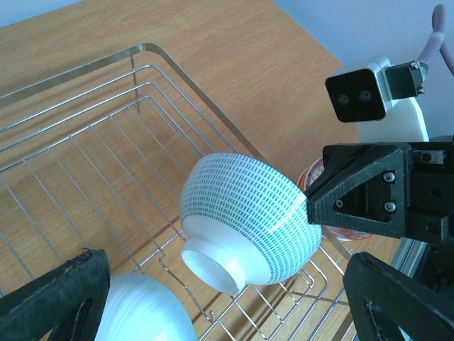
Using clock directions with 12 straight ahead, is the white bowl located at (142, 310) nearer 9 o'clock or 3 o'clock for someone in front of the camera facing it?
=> 3 o'clock
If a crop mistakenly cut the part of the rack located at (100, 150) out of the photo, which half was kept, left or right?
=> right
